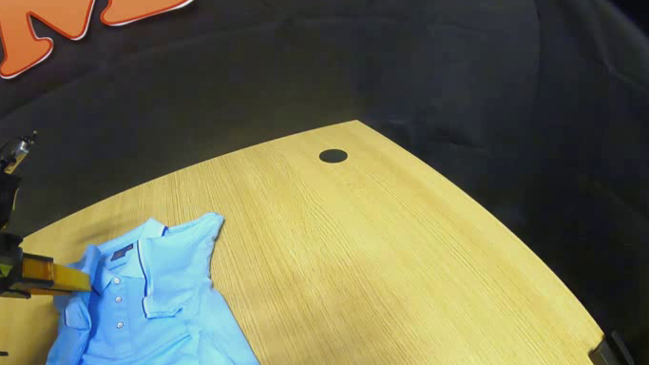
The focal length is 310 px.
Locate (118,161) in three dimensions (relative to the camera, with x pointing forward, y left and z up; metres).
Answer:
(0.495, 0.390, 0.070)

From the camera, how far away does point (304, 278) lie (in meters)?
0.32

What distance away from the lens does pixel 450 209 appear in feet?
1.35

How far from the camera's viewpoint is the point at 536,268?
0.995ft

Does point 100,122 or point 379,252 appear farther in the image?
point 100,122

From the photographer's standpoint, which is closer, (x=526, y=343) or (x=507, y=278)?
(x=526, y=343)

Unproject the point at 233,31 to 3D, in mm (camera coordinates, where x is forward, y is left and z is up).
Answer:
(440, 134, 297)

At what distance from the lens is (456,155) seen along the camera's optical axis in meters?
0.71

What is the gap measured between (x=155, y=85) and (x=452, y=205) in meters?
0.52

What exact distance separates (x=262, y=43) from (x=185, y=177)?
0.33 m

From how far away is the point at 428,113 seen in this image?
0.68 metres

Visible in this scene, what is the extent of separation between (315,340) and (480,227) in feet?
0.90

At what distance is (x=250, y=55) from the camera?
0.48 meters

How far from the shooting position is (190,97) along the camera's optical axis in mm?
490

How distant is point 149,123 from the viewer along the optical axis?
0.48 meters

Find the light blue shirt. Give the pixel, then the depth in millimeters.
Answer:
[161, 356], 225 millimeters

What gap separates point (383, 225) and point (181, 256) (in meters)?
0.27

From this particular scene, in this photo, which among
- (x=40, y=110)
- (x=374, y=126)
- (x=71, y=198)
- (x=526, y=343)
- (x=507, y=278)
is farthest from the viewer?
(x=374, y=126)
